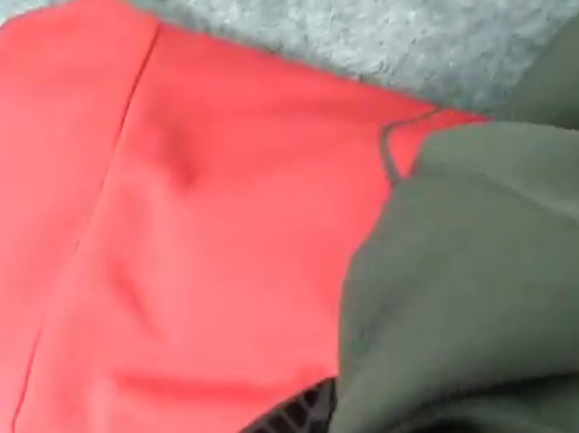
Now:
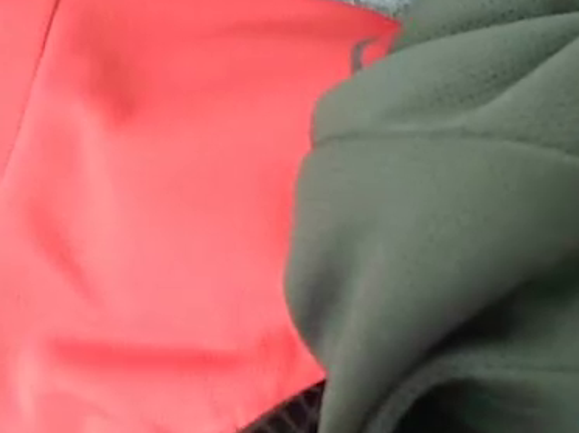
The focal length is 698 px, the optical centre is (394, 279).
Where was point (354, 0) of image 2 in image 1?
[386, 83]
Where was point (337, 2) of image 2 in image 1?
[371, 85]
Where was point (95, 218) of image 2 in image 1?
[163, 267]
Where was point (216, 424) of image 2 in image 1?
out of view
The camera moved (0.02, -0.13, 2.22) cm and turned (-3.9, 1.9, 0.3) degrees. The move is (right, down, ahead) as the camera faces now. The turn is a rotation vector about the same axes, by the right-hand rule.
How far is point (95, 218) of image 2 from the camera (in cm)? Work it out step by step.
In image 1: (163, 267)
Lens distortion: small
With the camera's turn undone = (163, 267) rotated by (3.9, -1.9, -0.3) degrees = (136, 220)
Disparity in x = 136 - 95 = 41 px
Pixels from centre = 136 - 394 = -258 px
Depth = (focal length * move right - pixels from centre * move ahead) / disparity = (698 * 0.02 - (-258) * 2.22) / 41 = (13.96 - (-572.76)) / 41 = 586.72 / 41 = 14.3 cm
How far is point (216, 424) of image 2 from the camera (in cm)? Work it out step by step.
In image 1: out of view, so can't triangulate
Depth: about 14.1 cm
